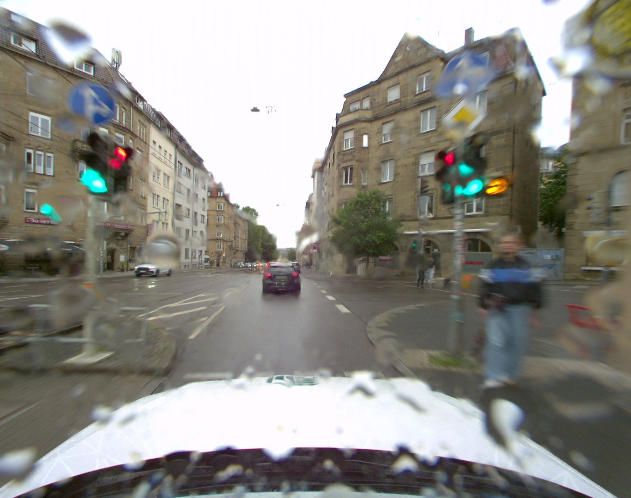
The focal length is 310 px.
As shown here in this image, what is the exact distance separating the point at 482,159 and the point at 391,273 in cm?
2465

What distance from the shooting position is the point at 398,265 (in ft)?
91.9

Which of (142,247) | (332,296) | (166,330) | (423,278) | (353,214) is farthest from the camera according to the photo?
(142,247)

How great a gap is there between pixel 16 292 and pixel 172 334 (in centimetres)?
1318

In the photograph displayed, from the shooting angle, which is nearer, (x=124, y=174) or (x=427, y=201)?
(x=124, y=174)

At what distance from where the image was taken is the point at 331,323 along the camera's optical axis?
23.8 ft

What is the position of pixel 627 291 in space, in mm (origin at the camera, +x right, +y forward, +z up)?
(3769, 4133, -522)

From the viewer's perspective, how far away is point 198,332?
20.4 feet

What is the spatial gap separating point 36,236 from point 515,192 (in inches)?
1540

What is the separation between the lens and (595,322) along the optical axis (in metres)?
4.70

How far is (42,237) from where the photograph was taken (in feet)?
85.5

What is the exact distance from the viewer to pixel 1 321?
6.96 m

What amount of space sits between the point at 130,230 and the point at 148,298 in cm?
2487

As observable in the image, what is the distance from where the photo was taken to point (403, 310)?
854 centimetres

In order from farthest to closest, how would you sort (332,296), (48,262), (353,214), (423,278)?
(48,262)
(353,214)
(423,278)
(332,296)

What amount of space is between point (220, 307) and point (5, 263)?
90.2 ft

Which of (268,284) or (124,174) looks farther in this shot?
(268,284)

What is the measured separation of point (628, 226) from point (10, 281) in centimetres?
2802

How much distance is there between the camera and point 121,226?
30679 millimetres

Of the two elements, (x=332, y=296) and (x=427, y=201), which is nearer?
(x=332, y=296)

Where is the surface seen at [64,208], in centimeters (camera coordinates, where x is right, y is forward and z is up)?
(-2362, 2738, 380)

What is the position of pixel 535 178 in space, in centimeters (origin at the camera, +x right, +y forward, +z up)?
(1875, 2881, 593)

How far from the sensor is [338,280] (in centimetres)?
2355
